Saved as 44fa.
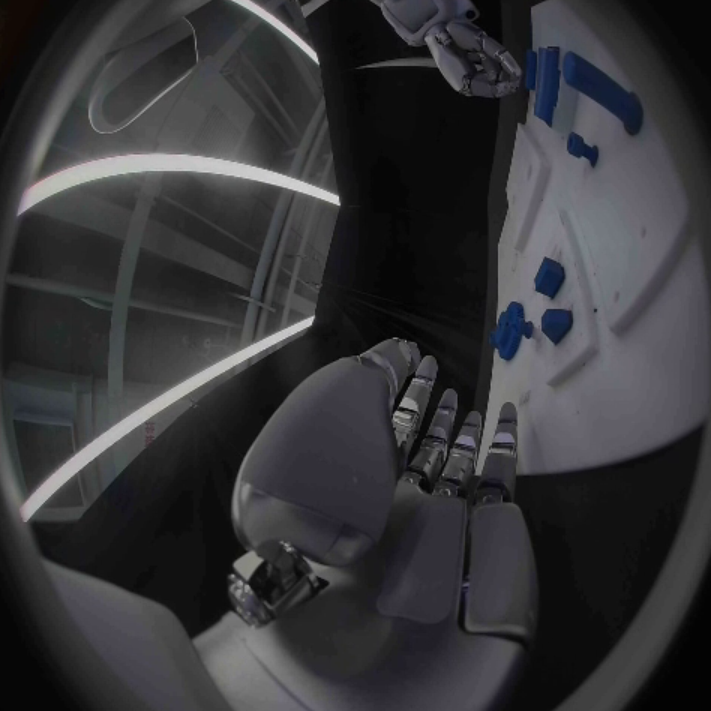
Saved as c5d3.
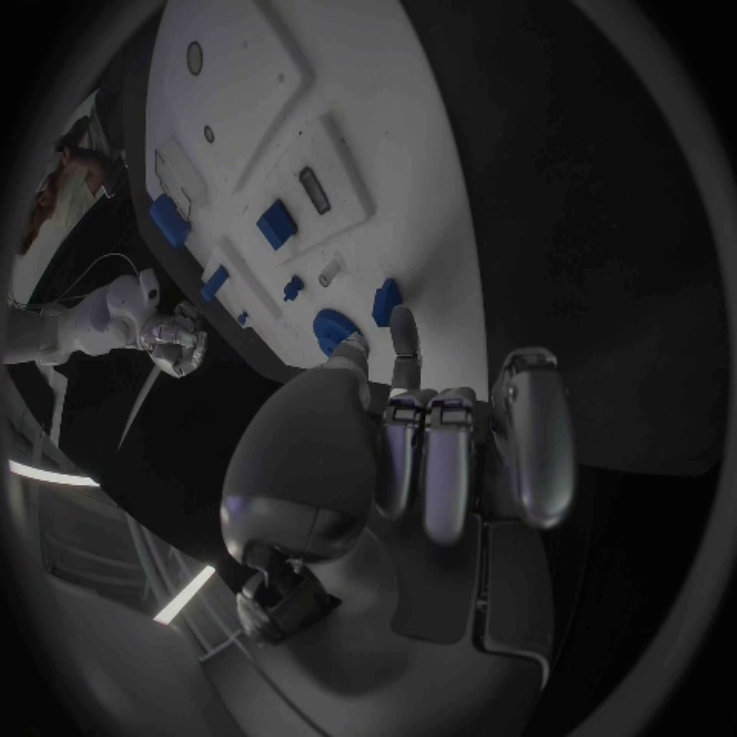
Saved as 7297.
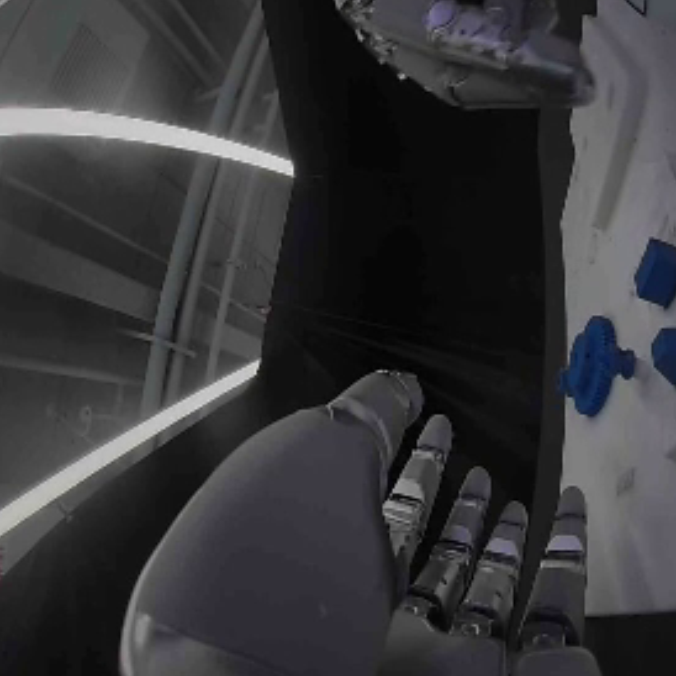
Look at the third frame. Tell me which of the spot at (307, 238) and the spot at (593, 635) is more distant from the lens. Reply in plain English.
The spot at (307, 238) is the farther one.
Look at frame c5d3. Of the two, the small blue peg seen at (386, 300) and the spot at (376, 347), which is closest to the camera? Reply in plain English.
Should be the small blue peg seen at (386, 300).
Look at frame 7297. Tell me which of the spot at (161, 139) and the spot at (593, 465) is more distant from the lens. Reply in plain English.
the spot at (161, 139)
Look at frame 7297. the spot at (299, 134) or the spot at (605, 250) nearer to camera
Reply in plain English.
The spot at (605, 250) sits closer.
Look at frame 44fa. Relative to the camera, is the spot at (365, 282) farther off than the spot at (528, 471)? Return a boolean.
True
